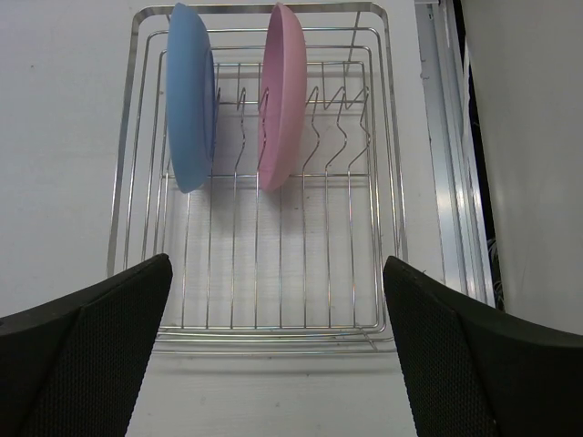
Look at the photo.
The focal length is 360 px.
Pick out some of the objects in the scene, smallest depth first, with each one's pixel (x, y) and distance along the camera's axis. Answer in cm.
pink plate: [284, 71]; 30.2 cm
blue plate: [190, 91]; 31.6 cm
metal wire dish rack: [296, 269]; 46.4 cm

